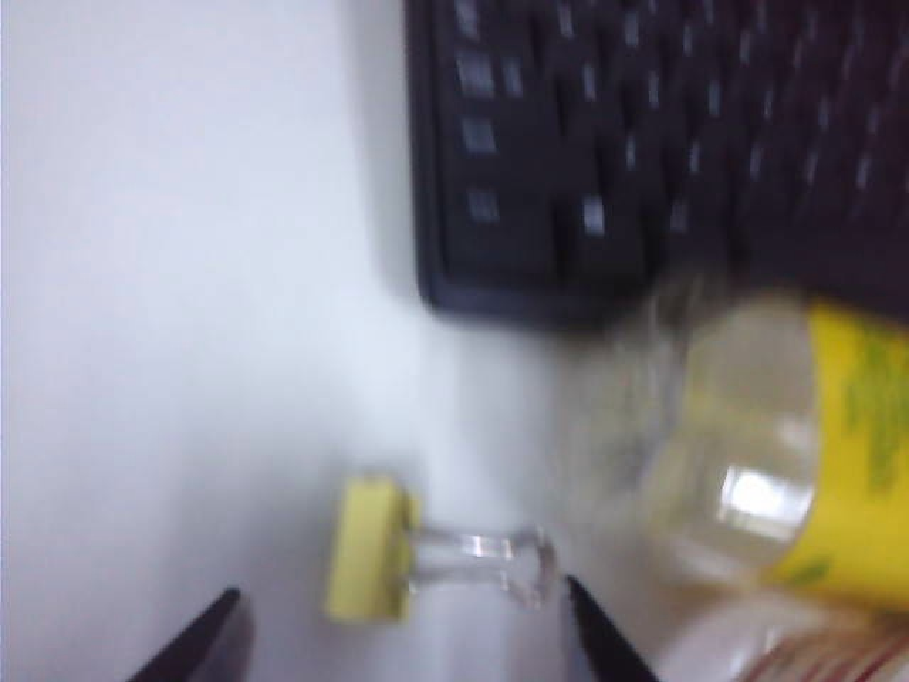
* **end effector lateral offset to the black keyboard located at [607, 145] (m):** right 0.044
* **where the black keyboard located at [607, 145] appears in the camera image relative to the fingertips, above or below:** above
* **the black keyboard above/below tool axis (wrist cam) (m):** up 0.044
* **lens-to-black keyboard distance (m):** 0.164
